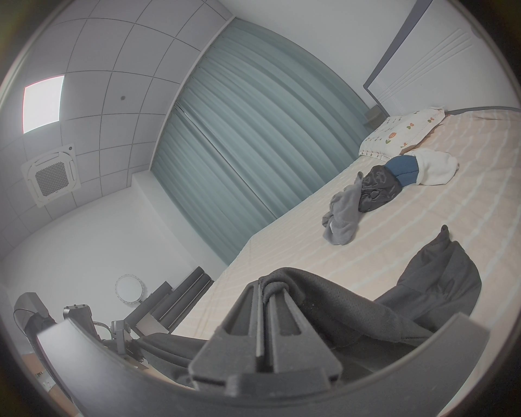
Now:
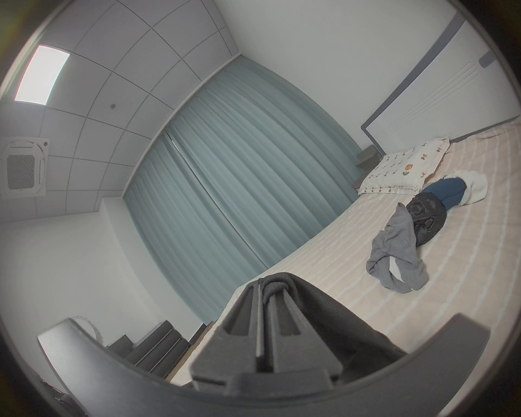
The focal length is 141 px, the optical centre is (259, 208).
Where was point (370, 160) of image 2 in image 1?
[375, 121]
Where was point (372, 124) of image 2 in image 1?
[372, 84]
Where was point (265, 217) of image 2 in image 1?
[274, 175]
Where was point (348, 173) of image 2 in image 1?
[355, 132]
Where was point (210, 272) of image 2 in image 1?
[231, 224]
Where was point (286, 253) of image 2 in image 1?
[290, 206]
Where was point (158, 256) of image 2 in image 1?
[188, 215]
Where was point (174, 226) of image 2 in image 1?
[198, 187]
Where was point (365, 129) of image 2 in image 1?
[367, 88]
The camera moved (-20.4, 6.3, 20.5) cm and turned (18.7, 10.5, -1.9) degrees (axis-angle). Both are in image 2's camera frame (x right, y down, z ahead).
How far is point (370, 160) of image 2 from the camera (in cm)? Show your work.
In image 1: (375, 121)
Lens distortion: too large to triangulate
Depth ≈ 114.6 cm
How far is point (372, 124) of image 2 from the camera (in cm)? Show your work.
In image 1: (372, 84)
Lens distortion: too large to triangulate
Depth ≈ 86.0 cm
